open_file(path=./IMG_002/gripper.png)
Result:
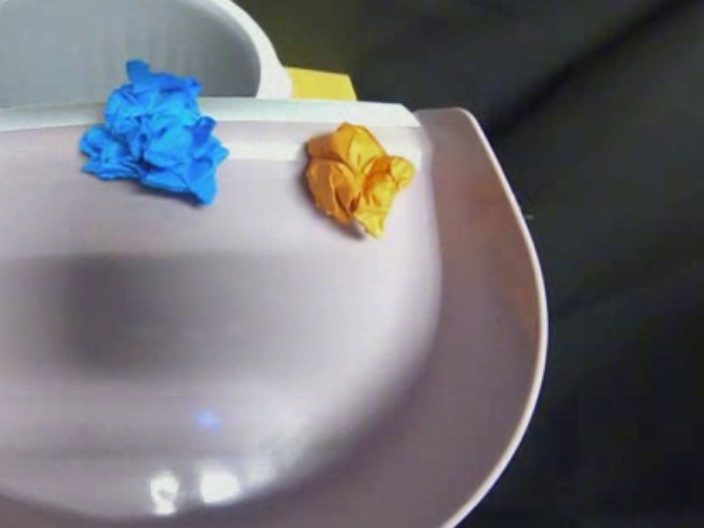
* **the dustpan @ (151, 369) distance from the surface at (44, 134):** 3.6 inches.
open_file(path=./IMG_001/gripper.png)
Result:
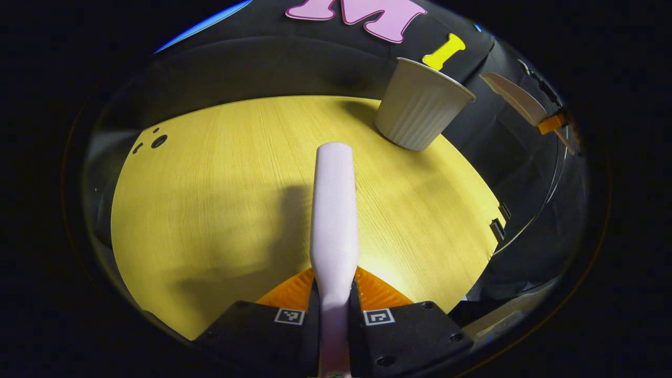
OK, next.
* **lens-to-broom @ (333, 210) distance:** 4.6 inches.
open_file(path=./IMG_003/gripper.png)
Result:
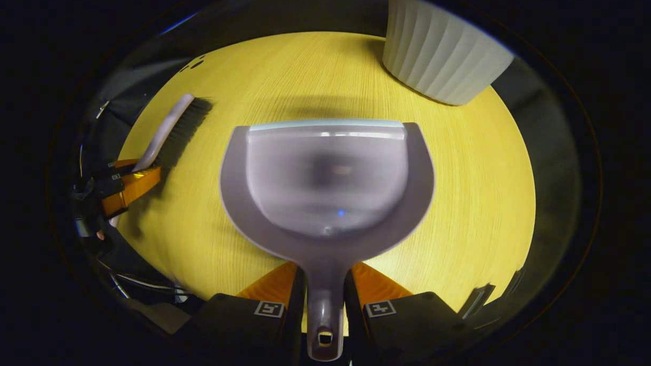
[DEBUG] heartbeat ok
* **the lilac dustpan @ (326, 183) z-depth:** 6.4 inches.
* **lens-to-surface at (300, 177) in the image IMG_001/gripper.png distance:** 9.6 inches.
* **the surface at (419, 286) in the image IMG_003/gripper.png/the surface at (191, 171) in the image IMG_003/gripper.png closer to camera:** The surface at (419, 286) in the image IMG_003/gripper.png.
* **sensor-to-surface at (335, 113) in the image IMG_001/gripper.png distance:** 14.6 inches.
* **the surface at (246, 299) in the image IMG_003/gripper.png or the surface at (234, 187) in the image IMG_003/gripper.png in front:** The surface at (246, 299) in the image IMG_003/gripper.png.
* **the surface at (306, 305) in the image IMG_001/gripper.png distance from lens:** 3.1 inches.
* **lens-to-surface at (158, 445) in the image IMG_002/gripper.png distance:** 5.2 inches.
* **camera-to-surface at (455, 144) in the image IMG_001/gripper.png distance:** 29.2 inches.
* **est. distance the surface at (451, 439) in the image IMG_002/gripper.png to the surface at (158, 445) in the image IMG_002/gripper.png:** 3.1 inches.
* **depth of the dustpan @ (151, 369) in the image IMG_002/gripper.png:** 5.5 inches.
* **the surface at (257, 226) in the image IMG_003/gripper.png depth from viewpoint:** 5.5 inches.
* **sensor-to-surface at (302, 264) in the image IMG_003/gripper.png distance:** 4.6 inches.
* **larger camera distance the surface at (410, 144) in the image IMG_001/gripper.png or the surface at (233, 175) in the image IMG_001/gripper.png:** The surface at (410, 144) in the image IMG_001/gripper.png.
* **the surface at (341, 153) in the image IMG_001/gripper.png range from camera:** 5.6 inches.
